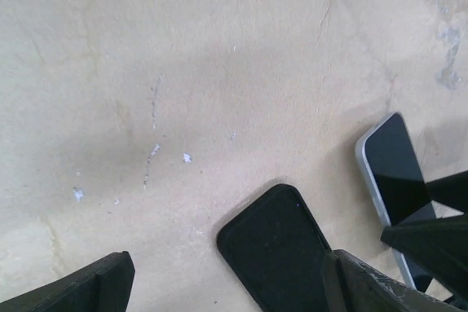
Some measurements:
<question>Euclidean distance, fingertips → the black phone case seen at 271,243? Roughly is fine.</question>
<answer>Roughly 13 cm.</answer>
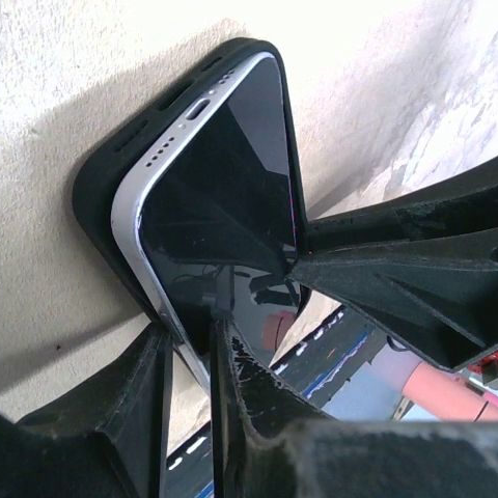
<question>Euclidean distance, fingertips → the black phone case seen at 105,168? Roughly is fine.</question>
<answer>Roughly 6 cm.</answer>
